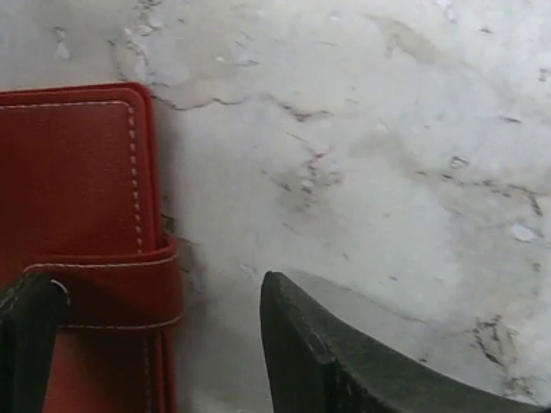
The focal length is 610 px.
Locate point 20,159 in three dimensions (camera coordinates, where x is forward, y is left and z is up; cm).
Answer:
(14.3, 6.4, 1.2)

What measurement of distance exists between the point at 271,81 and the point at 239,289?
5.6 cm

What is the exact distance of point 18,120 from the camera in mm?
141

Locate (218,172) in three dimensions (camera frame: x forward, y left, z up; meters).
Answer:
(0.160, 0.016, 0.009)

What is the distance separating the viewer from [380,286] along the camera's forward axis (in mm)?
163

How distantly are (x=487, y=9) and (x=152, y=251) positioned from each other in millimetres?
97

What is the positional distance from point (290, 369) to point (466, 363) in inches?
2.95

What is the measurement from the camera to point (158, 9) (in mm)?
153

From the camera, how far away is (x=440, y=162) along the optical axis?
15.5 cm

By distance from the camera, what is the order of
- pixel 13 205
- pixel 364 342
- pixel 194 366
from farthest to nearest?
1. pixel 194 366
2. pixel 13 205
3. pixel 364 342

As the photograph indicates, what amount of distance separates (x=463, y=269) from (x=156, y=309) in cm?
7.7

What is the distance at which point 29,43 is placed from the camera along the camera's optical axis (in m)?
0.157

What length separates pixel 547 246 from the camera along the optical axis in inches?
6.20

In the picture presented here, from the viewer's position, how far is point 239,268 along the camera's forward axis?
6.49 inches

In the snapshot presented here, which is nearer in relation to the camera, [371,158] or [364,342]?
[364,342]

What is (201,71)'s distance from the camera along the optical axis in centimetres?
15.5

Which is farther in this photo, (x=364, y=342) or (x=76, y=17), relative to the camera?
(x=76, y=17)

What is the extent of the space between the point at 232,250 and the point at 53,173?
0.052 m

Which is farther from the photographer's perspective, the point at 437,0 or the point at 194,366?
the point at 194,366

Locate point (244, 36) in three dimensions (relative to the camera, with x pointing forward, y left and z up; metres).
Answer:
(0.153, 0.008, 0.043)

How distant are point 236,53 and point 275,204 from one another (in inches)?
1.57

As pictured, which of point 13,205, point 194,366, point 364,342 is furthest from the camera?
point 194,366

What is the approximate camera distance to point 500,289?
6.32 inches
